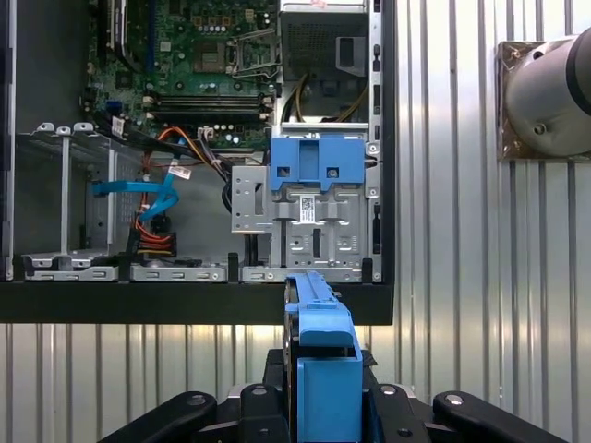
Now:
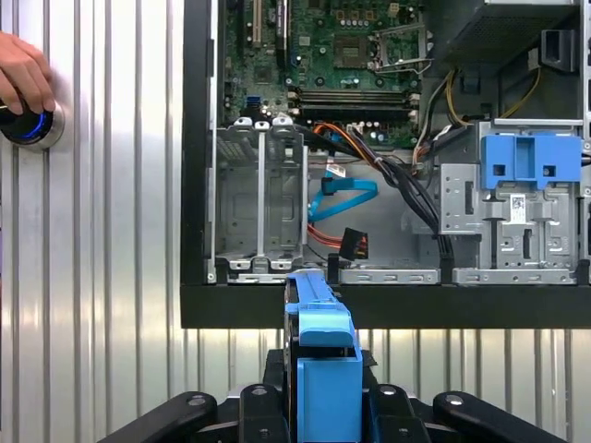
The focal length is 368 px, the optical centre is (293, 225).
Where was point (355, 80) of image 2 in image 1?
[212, 85]
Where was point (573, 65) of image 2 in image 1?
[364, 71]
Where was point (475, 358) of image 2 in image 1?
hidden
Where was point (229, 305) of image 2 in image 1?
[22, 301]
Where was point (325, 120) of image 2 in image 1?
[178, 124]
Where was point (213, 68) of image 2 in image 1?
[12, 75]
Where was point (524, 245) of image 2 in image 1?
[315, 244]
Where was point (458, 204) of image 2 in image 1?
[248, 205]
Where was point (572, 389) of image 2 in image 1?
[431, 384]
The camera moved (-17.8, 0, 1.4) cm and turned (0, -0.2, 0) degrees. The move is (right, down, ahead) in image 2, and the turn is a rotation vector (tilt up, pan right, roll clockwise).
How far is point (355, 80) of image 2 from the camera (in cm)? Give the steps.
In image 1: (212, 85)
Lens distortion: small
Without the rotation = (212, 85) rotated by (0, 0.2, 0) degrees = (213, 85)
Shift in x = 213 - 355 = -142 px
Pixels from centre = 213 - 293 = -80 px
Depth = (focal length · move right - pixels from centre · move ahead) / shift = (368 · (-17.8) - (-80) · 1.4) / (-142) = (-6550.4 - (-112)) / (-142) = -6438.4 / (-142) = 45.3 cm
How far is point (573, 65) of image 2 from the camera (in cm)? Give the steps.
In image 1: (364, 71)
Lens distortion: small
Without the rotation = (364, 71) rotated by (0, 0.2, 0) degrees = (365, 71)
Shift in x = 365 - 573 = -208 px
Pixels from centre = 365 - 293 = 72 px
Depth = (focal length · move right - pixels from centre · move ahead) / shift = (368 · (-17.8) - 72 · 1.4) / (-208) = (-6550.4 - 100.8) / (-208) = -6651.2 / (-208) = 32.0 cm
